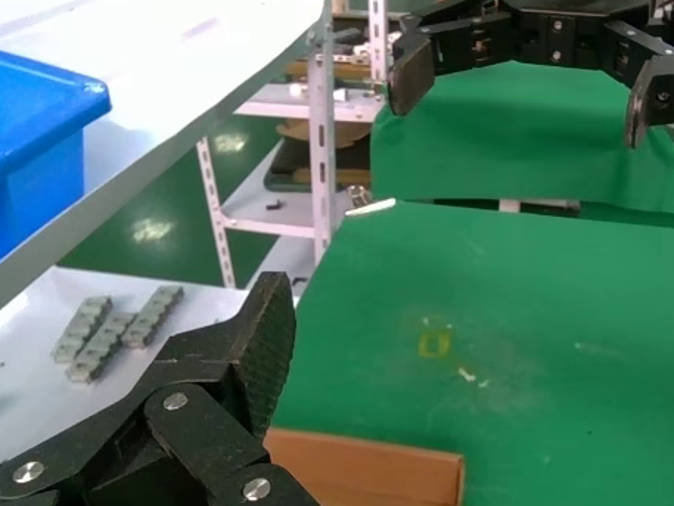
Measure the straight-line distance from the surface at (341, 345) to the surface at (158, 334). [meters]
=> 0.32 m
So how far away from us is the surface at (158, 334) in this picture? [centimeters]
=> 89 cm
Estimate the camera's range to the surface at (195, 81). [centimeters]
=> 53 cm
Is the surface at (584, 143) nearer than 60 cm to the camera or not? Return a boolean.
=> false
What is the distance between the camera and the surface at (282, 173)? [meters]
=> 1.91 m
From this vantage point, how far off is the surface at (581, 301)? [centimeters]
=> 70 cm
